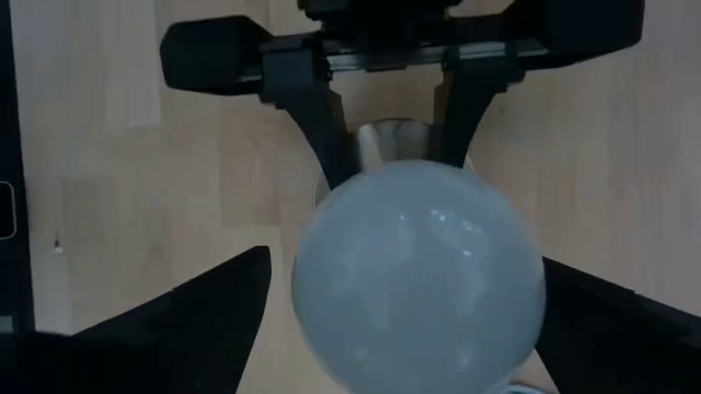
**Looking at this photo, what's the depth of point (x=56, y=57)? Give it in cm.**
Point (x=56, y=57) sits about 26.3 centimeters away.

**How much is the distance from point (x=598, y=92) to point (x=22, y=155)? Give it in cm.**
Somewhere around 41.4 centimeters.

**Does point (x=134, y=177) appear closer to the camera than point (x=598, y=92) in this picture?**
No

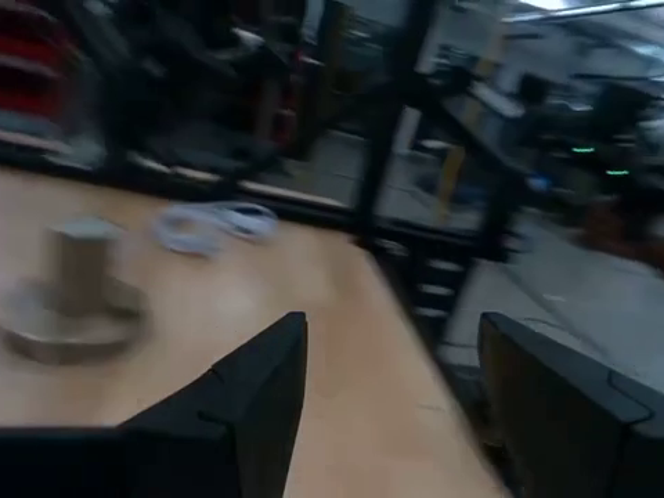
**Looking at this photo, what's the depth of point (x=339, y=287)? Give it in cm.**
Point (x=339, y=287) sits about 52.8 centimeters away.

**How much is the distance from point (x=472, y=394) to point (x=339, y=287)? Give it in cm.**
Somewhere around 23.2 centimeters.

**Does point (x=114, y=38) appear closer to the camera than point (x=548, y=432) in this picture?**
No

